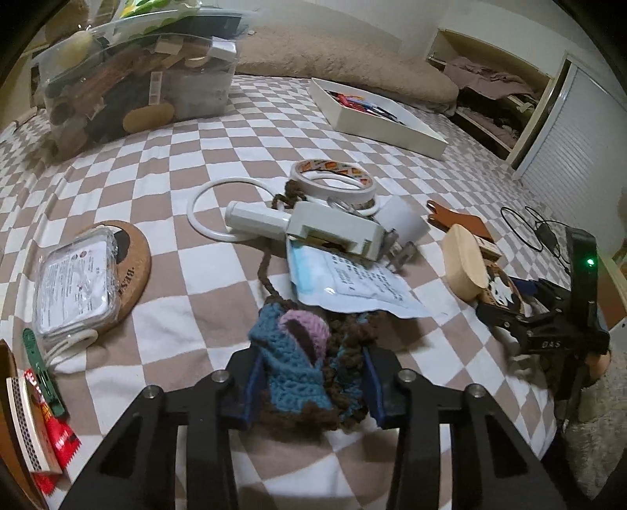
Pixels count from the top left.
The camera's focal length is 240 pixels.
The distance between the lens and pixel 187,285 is 14 cm.
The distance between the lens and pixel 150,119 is 26 cm.
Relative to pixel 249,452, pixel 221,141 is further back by 17 cm.
